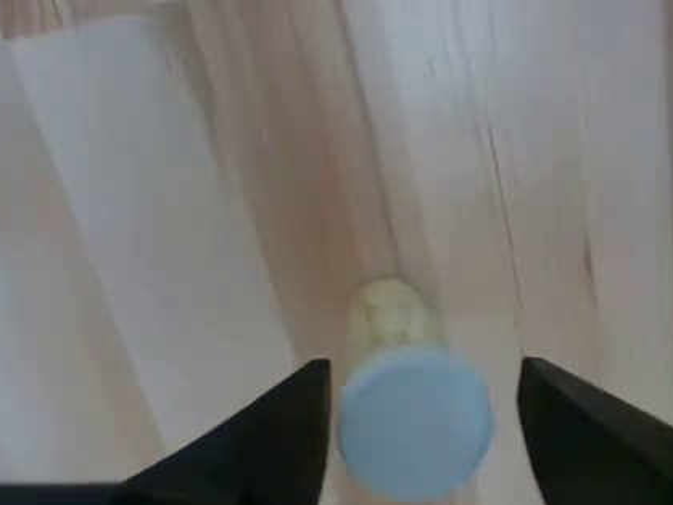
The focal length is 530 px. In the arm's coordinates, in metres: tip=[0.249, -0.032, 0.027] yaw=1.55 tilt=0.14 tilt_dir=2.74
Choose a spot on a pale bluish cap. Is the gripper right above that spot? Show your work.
Pale bluish cap: at (416, 420)
Where the gripper would land: (429, 382)
Gap right in the image ≈ -0.005 m
Gap up in the image ≈ 0.003 m
Image right, in the arm's axes = (cos(yaw), sin(yaw)) = (cos(1.55), sin(1.55)) = (0.021, 1.000)
Image up, in the arm's axes = (-sin(yaw), cos(yaw)) = (-1.000, 0.021)
Move = gap right * image right + gap up * image up = -0.005 * (0.021, 1.000) + 0.003 * (-1.000, 0.021) = (-0.003, -0.005) m
Goal = tip + move = (0.249, -0.032) + (-0.003, -0.005) = (0.246, -0.037) m
Distance to move = sqrt((-0.003)^2 + (-0.005)^2) = 0.006 m
Lined up (within 0.02 m)? 0.006 < 0.02, so yes
